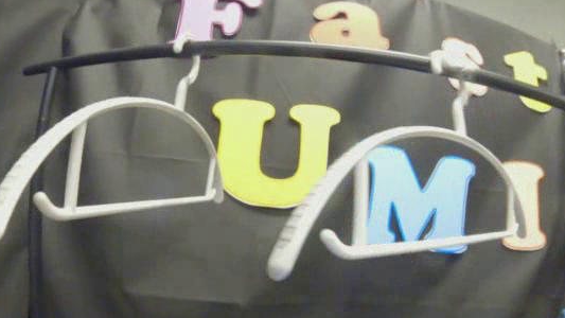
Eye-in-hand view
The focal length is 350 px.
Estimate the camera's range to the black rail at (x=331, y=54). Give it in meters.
0.326 m

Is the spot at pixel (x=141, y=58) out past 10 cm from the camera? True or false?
true

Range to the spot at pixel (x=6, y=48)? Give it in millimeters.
737 mm

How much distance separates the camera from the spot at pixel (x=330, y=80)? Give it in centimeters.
100.2 cm

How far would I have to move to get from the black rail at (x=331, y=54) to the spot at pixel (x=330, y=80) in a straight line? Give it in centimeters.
70.0 cm

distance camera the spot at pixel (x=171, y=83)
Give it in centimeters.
96.5 cm

